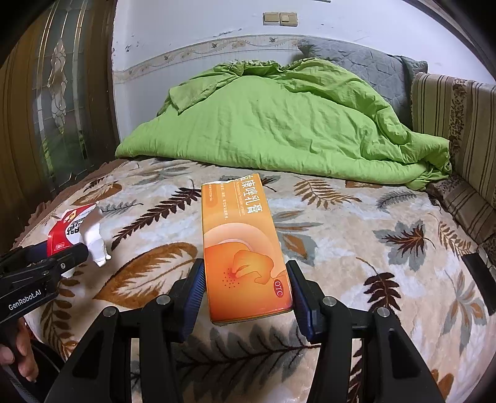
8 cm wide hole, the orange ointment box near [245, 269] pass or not Yep.
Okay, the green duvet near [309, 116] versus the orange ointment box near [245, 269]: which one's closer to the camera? The orange ointment box.
